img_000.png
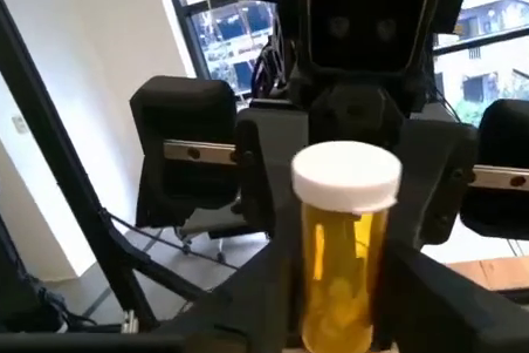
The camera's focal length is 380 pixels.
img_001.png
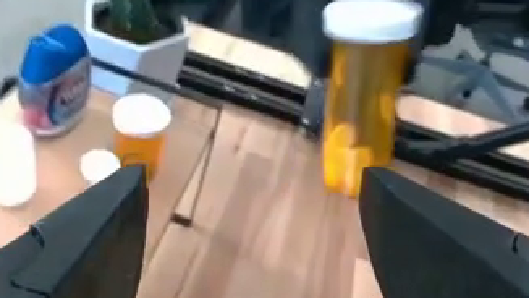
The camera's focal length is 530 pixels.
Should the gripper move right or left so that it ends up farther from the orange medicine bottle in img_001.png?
Left
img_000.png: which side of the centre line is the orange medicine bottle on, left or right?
Right
